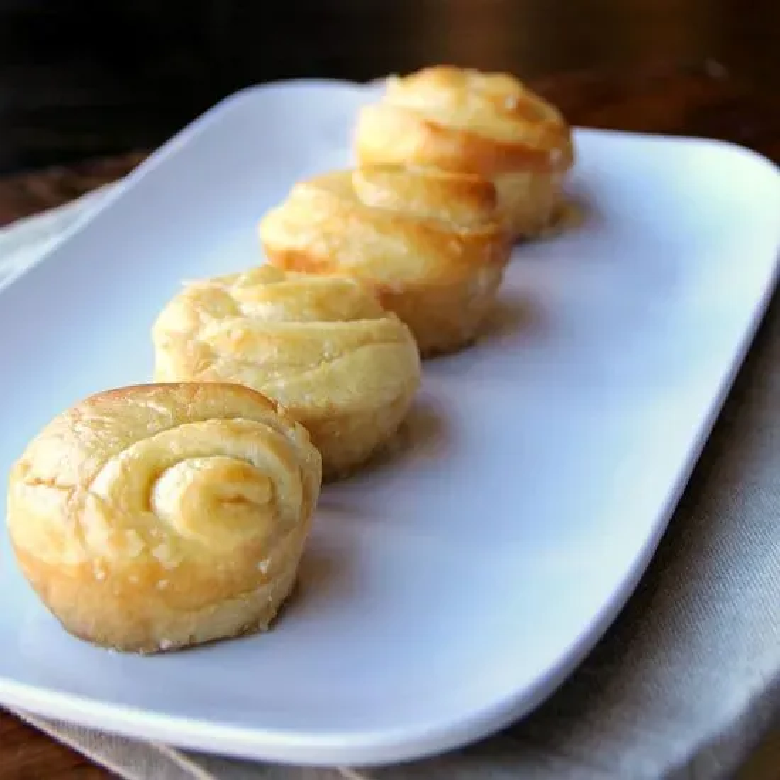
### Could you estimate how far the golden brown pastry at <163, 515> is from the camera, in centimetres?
41.1 centimetres

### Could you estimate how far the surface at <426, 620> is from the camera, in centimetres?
42.4 centimetres

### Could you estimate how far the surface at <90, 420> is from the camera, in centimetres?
42.7 centimetres

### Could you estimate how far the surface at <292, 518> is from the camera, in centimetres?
42.2 centimetres

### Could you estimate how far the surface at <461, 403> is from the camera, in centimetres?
51.3 centimetres

